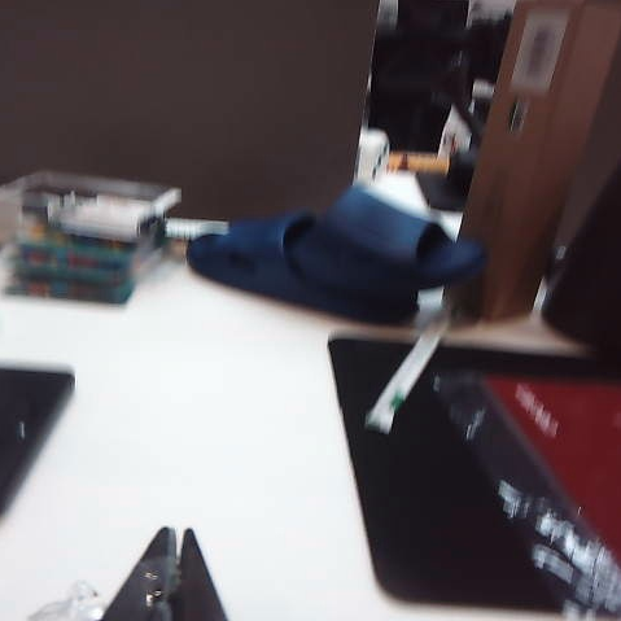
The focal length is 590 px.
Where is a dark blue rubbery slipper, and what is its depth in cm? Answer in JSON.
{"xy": [357, 261], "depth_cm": 56.8}
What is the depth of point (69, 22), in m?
0.685
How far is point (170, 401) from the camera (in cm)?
45.1
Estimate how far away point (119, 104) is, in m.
0.722
